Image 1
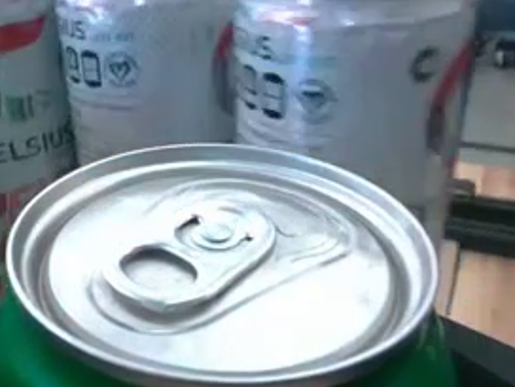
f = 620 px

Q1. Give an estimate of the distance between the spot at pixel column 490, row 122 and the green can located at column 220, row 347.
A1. The straight-line distance between the spot at pixel column 490, row 122 and the green can located at column 220, row 347 is 313.0 cm.

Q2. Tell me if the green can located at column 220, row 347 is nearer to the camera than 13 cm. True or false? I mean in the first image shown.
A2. true

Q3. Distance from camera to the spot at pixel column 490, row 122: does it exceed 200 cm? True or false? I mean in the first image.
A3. true

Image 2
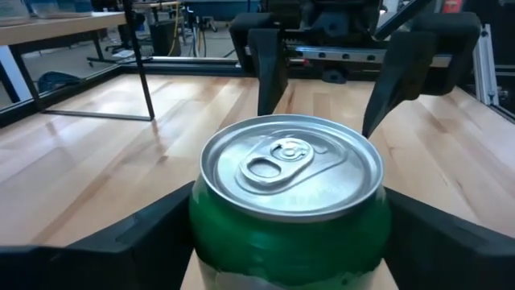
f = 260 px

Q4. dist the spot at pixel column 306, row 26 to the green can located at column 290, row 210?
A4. From the spot at pixel column 306, row 26 to the green can located at column 290, row 210 it is 19.8 cm.

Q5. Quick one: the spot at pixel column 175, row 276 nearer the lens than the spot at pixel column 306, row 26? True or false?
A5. true

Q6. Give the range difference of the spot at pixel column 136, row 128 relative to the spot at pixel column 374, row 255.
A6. Along the optical axis, the spot at pixel column 136, row 128 is offset behind the spot at pixel column 374, row 255 by 29.6 cm.

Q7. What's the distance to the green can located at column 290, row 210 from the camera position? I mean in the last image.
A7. The distance from the camera to the green can located at column 290, row 210 is 6.5 cm.

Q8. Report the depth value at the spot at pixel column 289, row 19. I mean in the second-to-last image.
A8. The camera depth at the spot at pixel column 289, row 19 is 14.3 cm.

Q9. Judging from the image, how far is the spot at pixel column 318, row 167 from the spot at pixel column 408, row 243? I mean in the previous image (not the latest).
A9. The distance of the spot at pixel column 318, row 167 from the spot at pixel column 408, row 243 is about 1.8 cm.

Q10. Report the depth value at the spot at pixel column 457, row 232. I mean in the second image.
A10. The spot at pixel column 457, row 232 lies at roughly 6.4 cm from the camera.

